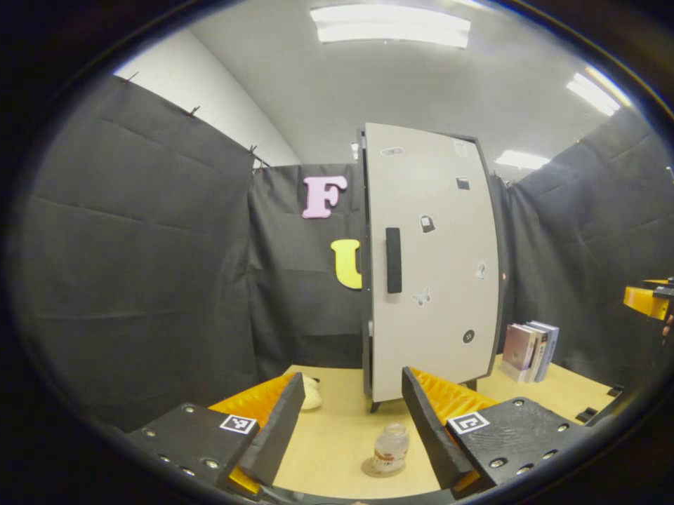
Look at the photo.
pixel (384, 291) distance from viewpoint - 45.1cm.
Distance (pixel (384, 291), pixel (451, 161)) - 43.6cm.
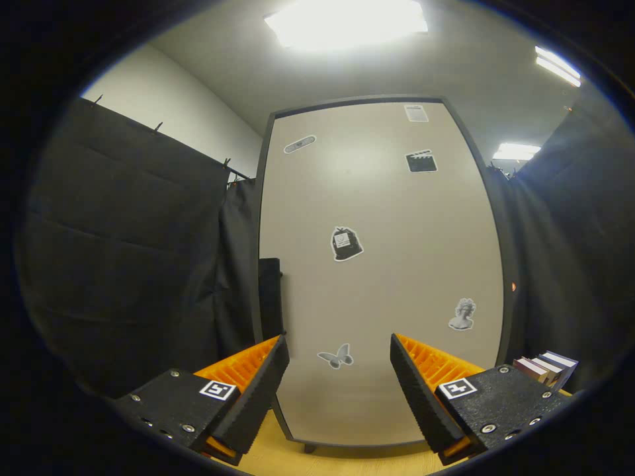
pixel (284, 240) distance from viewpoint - 33.1cm.
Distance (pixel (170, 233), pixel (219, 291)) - 44.0cm.
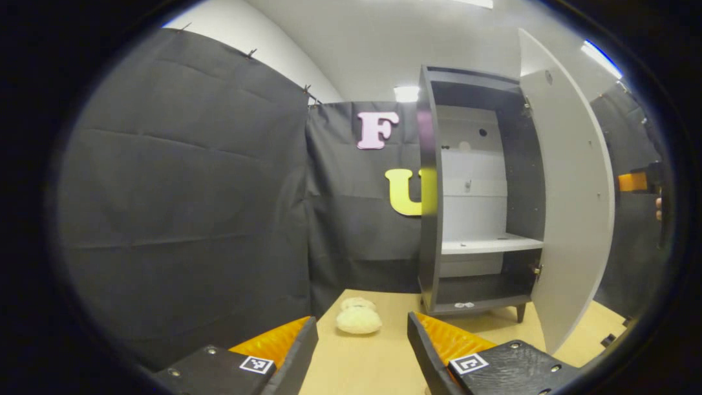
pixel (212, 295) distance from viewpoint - 54.1cm.
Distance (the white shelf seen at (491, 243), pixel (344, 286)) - 83.3cm.
